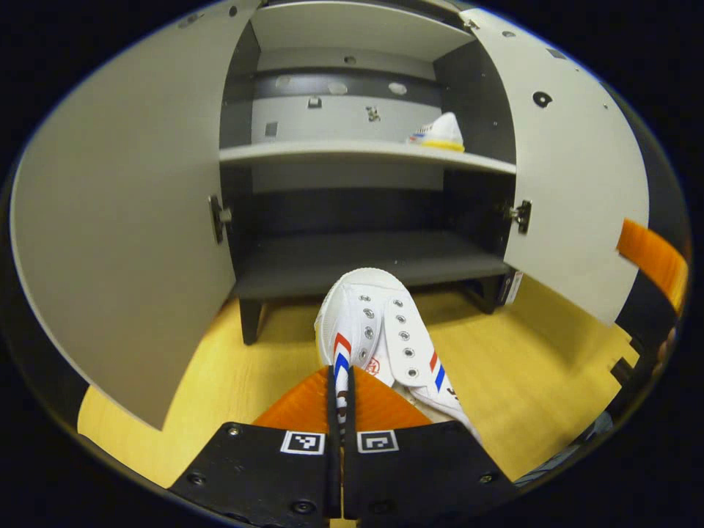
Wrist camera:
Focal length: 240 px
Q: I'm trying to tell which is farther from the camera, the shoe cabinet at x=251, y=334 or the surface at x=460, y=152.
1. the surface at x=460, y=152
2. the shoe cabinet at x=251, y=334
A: 2
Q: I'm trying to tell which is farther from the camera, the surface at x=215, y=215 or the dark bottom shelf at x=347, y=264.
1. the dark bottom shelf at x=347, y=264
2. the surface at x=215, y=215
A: 1
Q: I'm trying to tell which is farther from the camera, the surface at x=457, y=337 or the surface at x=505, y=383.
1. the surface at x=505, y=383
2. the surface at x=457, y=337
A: 2
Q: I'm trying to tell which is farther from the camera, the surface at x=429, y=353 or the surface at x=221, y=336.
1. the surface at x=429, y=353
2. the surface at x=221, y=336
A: 2
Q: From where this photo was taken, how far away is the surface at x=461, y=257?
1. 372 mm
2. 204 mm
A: 1
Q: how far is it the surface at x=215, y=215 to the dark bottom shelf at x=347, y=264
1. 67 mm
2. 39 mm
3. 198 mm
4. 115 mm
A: 3
